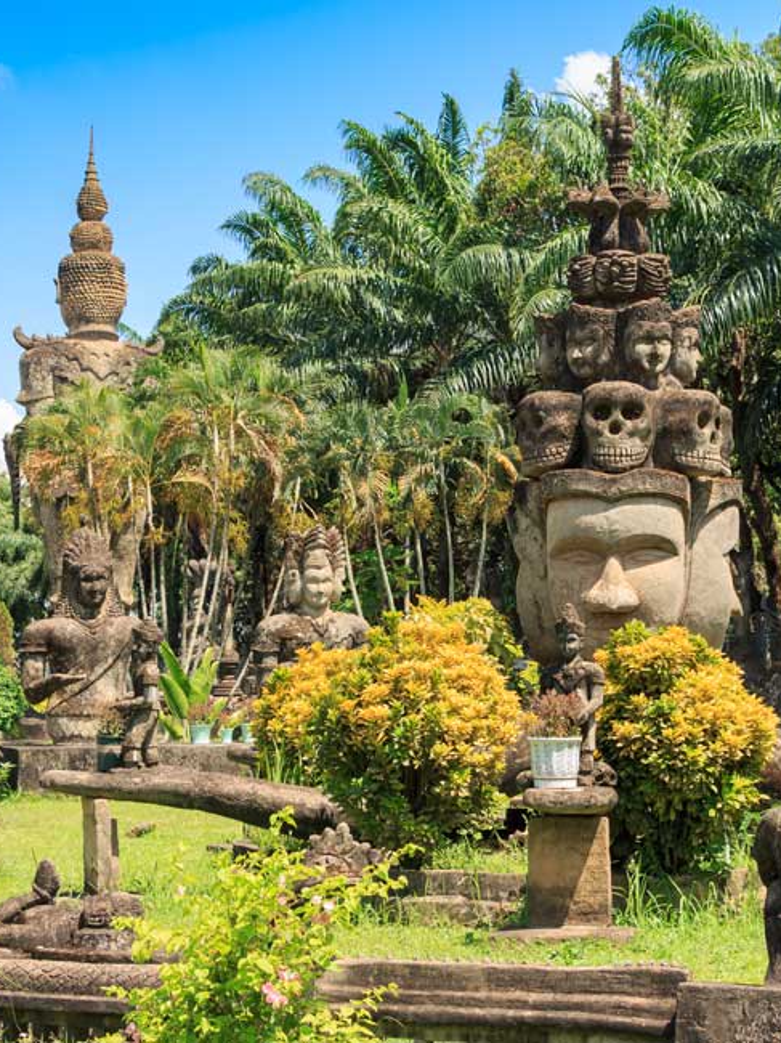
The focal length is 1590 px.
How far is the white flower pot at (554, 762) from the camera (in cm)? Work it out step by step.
Opposite edges: (530, 762), (581, 762)
Real span ≈ 27.1 cm
Span in pixels = 581 − 530 = 51 px
Distance from the camera = focal length × real span ÷ span in pixels = 1590 × 27.1 ÷ 51 = 844.9 cm
